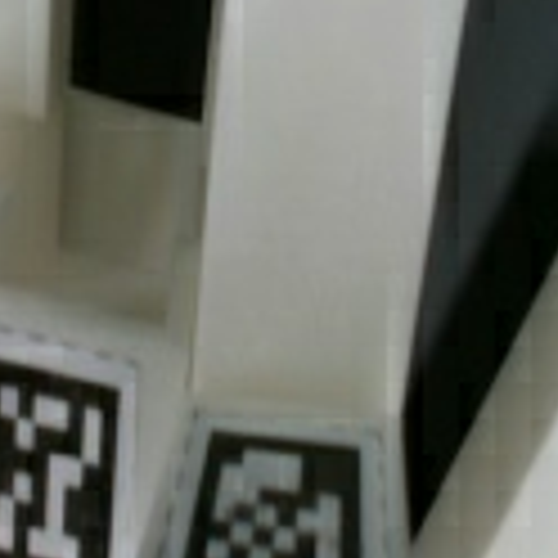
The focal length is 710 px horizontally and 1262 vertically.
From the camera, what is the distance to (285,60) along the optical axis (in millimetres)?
92

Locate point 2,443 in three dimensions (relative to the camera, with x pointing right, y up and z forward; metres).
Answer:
(-0.042, -0.014, 0.103)

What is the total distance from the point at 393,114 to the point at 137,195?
116 mm

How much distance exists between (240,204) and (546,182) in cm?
13.3

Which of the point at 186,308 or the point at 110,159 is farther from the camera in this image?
the point at 110,159

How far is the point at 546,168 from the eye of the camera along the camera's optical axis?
0.203 metres

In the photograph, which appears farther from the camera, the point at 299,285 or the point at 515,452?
the point at 515,452

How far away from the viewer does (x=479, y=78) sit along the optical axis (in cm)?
19.8

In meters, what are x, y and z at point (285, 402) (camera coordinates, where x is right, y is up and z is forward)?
(0.001, -0.010, 0.100)

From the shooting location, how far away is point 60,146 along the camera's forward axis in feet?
0.621

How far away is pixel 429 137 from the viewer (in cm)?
9.5

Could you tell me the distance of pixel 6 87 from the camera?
16.8 cm

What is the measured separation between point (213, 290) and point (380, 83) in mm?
27

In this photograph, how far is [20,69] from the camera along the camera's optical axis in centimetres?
16.7

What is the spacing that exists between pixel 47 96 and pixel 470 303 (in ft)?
0.395

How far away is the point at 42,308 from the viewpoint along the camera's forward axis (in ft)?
0.337

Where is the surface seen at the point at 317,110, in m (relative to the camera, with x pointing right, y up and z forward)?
(0.005, 0.012, 0.093)

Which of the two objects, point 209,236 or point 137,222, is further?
point 137,222

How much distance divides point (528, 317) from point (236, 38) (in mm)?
139

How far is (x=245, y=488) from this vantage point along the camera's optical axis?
0.265 feet
